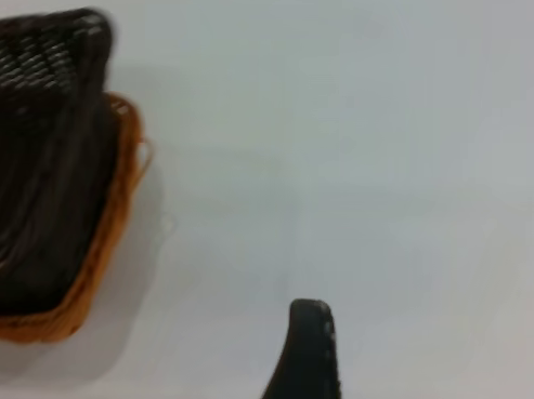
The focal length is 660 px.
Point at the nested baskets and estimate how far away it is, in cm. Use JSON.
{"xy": [12, 172], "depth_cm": 53.1}
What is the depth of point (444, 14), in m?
0.639
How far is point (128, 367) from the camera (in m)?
0.462
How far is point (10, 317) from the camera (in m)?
0.393
